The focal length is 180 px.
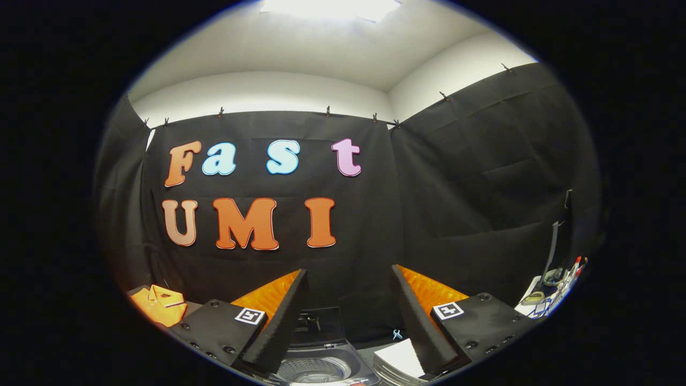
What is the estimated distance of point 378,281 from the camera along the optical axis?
3.194 feet

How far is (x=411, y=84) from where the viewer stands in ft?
4.951

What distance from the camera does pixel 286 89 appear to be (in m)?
1.327

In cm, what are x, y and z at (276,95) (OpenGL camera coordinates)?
(-66.7, 113.6, -127.4)

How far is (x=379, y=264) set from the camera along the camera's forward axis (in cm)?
99.9

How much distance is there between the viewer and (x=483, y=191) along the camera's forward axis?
764 millimetres

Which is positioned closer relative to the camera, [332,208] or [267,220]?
[267,220]

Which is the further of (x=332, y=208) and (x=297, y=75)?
(x=297, y=75)

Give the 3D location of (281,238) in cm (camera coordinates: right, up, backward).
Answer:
(-35.3, -23.4, -86.7)

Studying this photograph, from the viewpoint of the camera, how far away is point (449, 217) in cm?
90.2

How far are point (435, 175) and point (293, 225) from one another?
92.4 centimetres

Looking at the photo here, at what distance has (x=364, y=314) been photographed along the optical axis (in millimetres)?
908

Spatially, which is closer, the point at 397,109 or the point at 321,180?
the point at 321,180

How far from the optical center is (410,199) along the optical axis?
111.1 centimetres

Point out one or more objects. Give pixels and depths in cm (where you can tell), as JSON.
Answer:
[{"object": "folded orange collared shirt", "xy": [159, 304]}, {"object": "small pale blue clip", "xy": [396, 334]}, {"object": "small dark top-loading washing machine", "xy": [321, 359]}, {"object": "black cloth wall", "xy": [471, 177], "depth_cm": 82.7}]

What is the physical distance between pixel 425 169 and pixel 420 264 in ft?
2.325

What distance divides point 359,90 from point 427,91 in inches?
31.70

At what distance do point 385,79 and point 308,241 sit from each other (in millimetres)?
2248
